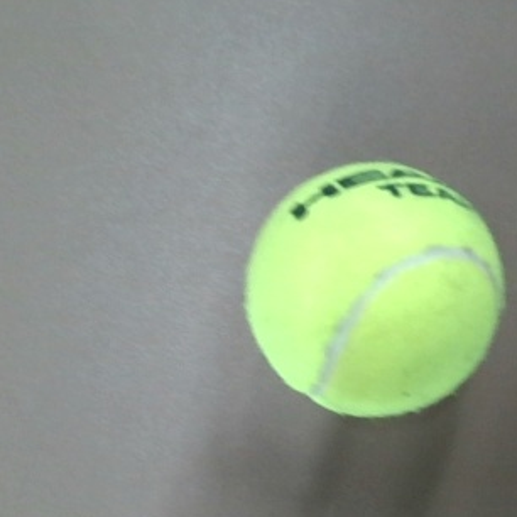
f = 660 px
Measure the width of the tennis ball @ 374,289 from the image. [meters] Close to 0.063 m.
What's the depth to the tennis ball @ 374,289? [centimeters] Estimated at 14.7 cm.
